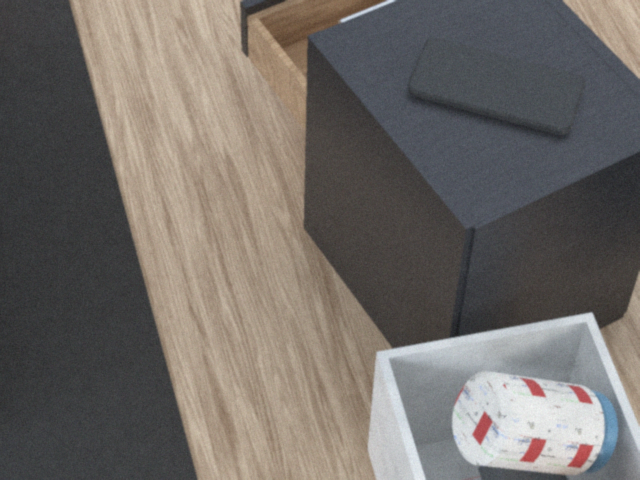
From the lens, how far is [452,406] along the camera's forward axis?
143.2 cm

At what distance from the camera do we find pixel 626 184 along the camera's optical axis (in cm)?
136.6

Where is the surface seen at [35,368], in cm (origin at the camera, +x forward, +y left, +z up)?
(228.3, 42.5, -19.2)

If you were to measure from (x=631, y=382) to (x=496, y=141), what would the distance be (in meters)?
0.337

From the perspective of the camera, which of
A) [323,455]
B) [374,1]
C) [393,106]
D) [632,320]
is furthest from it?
[374,1]

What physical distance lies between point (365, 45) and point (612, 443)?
42.2cm

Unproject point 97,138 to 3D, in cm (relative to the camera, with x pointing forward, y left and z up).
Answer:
(256.3, 37.3, 17.0)

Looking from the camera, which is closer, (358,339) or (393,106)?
(393,106)

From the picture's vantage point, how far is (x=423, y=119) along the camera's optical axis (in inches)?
53.22

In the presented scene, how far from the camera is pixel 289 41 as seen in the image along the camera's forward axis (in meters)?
1.651

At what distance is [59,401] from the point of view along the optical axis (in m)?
2.249

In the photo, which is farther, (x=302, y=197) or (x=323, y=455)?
(x=302, y=197)

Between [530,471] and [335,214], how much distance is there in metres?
0.349

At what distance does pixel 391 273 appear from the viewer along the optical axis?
1.467 meters

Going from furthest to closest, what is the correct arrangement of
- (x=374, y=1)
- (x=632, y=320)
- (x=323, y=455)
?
(x=374, y=1) → (x=632, y=320) → (x=323, y=455)

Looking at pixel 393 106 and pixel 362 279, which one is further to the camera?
pixel 362 279

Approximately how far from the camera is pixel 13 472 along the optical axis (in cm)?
217.5

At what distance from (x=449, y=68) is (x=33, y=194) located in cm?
125.4

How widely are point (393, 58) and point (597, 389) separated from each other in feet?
1.153

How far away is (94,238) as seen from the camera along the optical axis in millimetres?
2434

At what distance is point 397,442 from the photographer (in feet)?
4.317

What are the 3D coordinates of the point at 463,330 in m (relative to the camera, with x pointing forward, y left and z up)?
(1.402, -0.132, -0.083)

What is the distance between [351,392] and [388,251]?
6.22 inches
